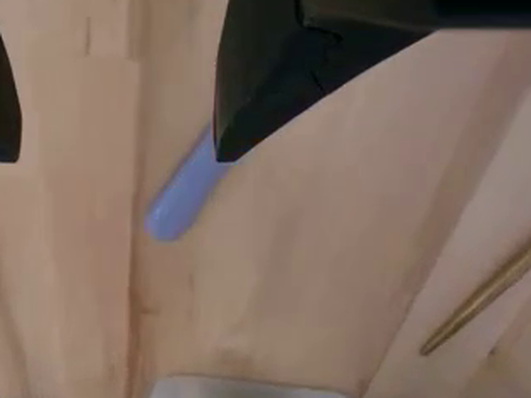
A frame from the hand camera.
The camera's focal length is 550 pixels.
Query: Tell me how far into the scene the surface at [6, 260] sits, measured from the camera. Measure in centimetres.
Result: 26.8 cm
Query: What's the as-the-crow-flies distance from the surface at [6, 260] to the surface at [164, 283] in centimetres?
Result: 8.6 cm
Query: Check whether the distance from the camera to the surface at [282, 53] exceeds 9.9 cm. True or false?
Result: false
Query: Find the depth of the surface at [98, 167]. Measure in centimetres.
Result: 23.4 cm
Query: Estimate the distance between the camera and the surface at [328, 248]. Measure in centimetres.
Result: 25.8 cm
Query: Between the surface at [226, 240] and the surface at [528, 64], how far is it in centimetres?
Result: 13.3 cm
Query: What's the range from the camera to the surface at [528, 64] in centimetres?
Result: 20.9 cm
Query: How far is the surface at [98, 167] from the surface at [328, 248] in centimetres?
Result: 11.0 cm
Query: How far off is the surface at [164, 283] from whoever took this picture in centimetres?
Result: 27.4 cm
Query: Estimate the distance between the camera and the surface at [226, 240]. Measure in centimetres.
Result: 25.7 cm
